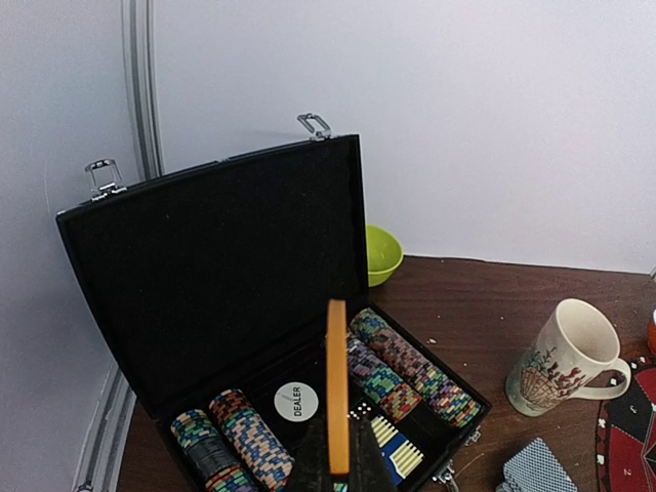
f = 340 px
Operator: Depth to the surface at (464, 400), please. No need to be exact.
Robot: 33 centimeters
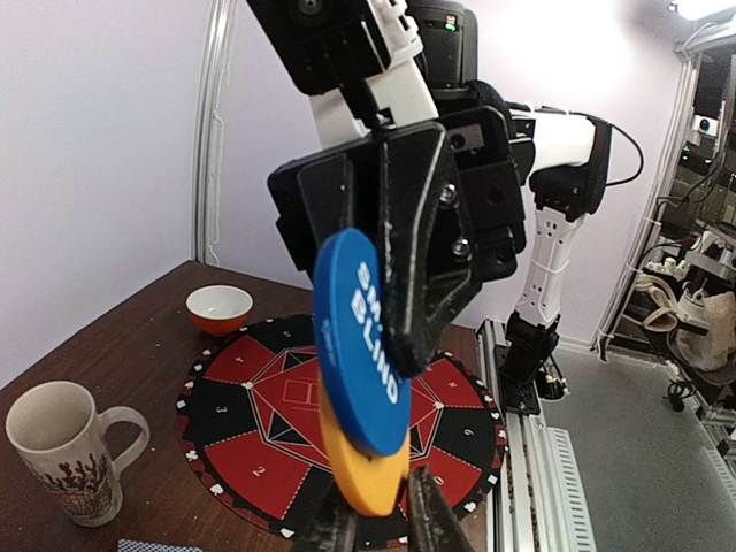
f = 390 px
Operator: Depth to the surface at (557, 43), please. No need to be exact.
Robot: 60 centimeters
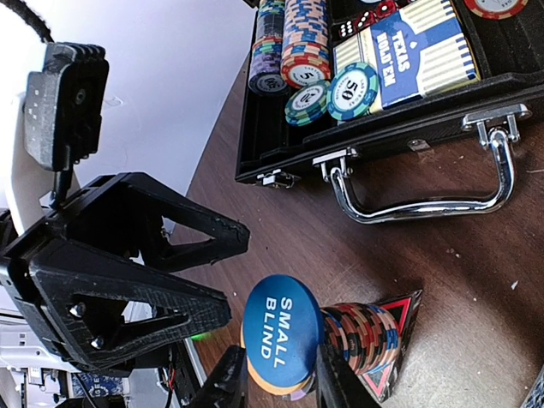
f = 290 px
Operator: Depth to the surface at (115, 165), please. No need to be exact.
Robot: 41 centimeters
